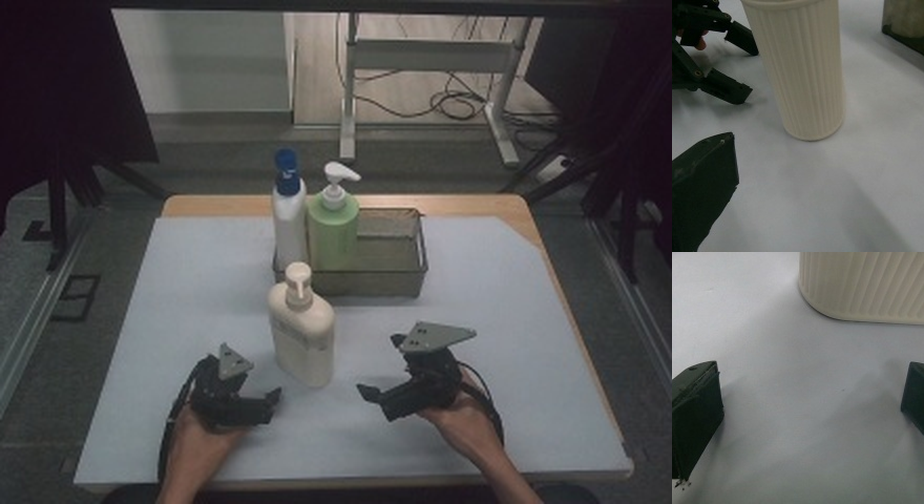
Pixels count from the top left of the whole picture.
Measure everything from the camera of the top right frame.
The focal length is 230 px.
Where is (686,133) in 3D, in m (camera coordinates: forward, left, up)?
(0.225, 0.101, -0.007)

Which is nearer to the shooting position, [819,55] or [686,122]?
[819,55]

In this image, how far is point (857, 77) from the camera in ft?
0.767

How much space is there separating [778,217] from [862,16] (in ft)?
0.929

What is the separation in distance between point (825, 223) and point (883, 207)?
41 millimetres

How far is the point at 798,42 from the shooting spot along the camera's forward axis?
0.132 metres

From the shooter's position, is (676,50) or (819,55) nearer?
(819,55)

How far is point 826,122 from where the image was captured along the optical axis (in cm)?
18.2

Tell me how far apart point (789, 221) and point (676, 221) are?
0.107 meters

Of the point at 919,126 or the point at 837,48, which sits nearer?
the point at 837,48

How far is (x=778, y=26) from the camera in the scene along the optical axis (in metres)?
0.127

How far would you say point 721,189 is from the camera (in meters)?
0.077

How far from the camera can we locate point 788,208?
0.533ft

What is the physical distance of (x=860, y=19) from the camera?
0.305 metres

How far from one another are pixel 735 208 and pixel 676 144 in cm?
9.0

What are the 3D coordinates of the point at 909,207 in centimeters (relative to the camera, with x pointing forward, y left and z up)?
(14.5, -7.6, -5.5)

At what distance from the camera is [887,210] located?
0.483 feet
